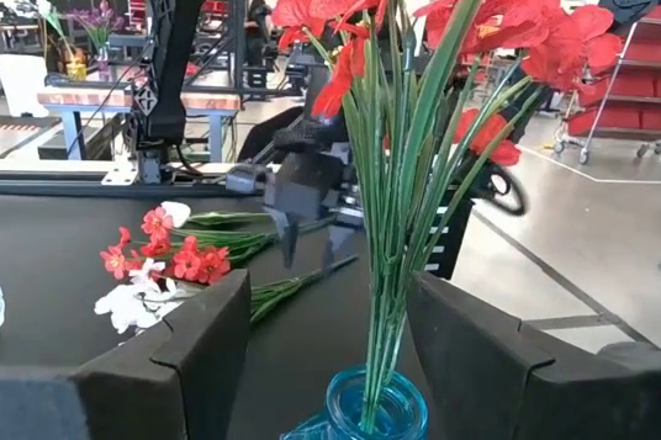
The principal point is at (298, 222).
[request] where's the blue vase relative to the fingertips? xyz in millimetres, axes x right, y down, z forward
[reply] [38, 68, 71]
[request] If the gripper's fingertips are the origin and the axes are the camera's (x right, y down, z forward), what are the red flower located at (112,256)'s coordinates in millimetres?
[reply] [-207, 19, 315]
